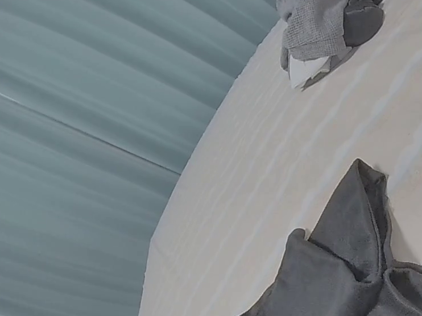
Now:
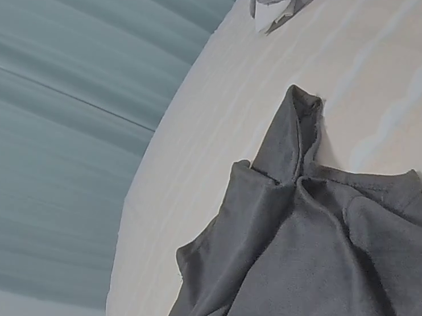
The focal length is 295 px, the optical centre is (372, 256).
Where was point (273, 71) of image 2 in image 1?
[317, 134]
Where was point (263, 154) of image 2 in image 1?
[323, 228]
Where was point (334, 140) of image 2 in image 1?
[405, 226]
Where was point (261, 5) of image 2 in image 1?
[297, 61]
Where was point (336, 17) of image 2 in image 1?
[384, 81]
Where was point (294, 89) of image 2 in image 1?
[359, 163]
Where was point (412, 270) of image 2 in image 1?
out of view
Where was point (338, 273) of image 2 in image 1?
out of view
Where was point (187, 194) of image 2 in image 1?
[227, 253]
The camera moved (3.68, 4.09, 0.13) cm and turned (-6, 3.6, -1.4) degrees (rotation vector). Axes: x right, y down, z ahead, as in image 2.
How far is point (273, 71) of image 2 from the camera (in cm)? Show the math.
Same point in image 1: (317, 134)
Lens distortion: too large to triangulate
Estimated depth ≈ 30.4 cm
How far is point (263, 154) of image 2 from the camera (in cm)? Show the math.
Same point in image 1: (323, 228)
Lens distortion: too large to triangulate
Estimated depth ≈ 22.8 cm
